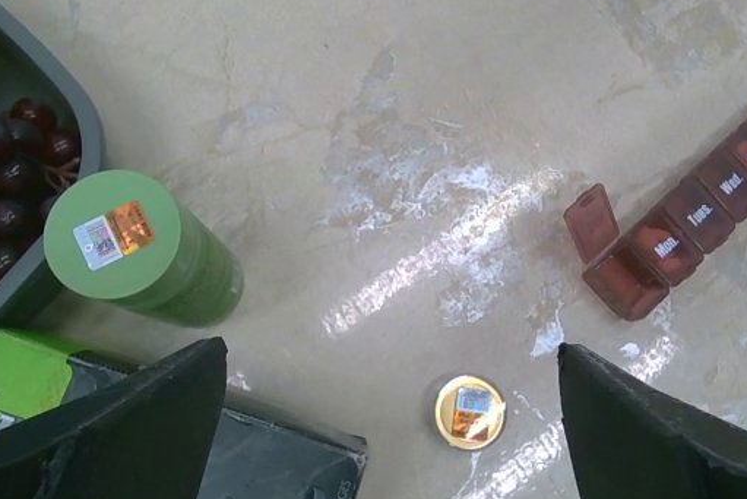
Prompt: How far ahead of the fingertips, along the approach axis, is the fruit tray at (10, 66)?
Response: In the gripper's forward direction, the gap from the tips to the fruit tray at (10, 66) measures 206 millimeters.

Prompt: Please estimate how far the green tube at (124, 246) lies ahead of the gripper tips along its pointing axis.
Response: Along the gripper's pointing direction, the green tube at (124, 246) lies ahead of the fingertips by 61 millimeters.

Prompt: Relative to the TCP, is the fruit tray at (10, 66) off to the right? (Y/N)
Response: N

Prompt: teleop check: sideways distance from claw to the green tube at (124, 246)?
Response: In the left-right direction, the green tube at (124, 246) is displaced from the claw by 99 millimeters left.

